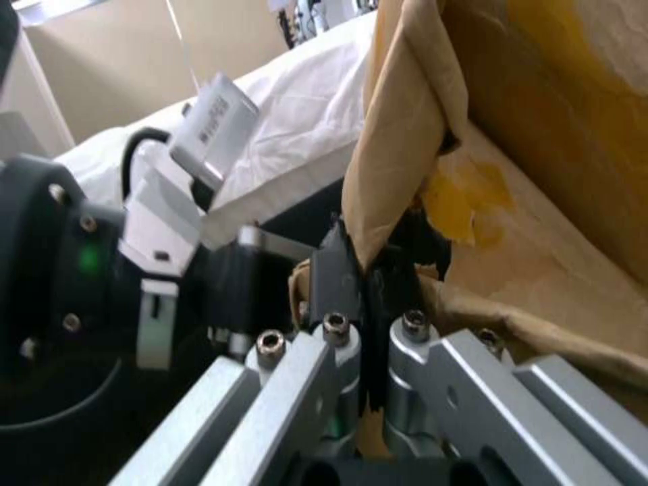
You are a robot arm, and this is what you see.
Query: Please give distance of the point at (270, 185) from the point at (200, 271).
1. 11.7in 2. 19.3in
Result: 2
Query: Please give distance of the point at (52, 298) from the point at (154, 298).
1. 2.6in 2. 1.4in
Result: 2
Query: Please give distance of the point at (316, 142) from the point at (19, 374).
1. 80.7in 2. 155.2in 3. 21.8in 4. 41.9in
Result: 3
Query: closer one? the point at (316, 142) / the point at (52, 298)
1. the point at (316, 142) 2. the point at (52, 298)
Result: 2
